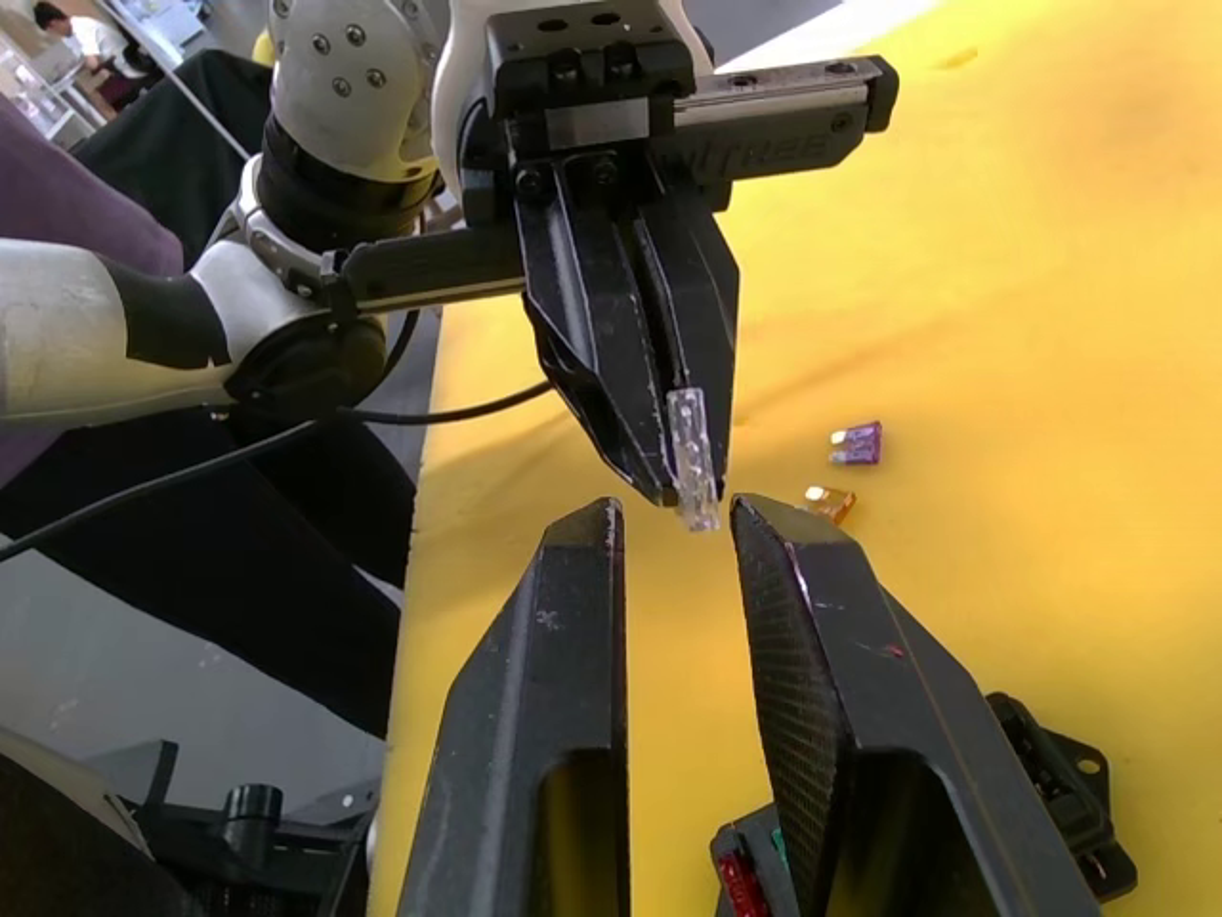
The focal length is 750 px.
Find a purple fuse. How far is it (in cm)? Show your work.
Pixel: (856, 442)
Edge pixels: (831, 443), (881, 443)
Size in pixels = 881 - 831 = 50 px
Actual size ≈ 1.8 cm
Distance = focal length · actual size / size in pixels = 750 · 1.8 / 50 = 27.0 cm
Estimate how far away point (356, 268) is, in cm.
16.7
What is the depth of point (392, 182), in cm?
25.0
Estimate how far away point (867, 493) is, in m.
0.26
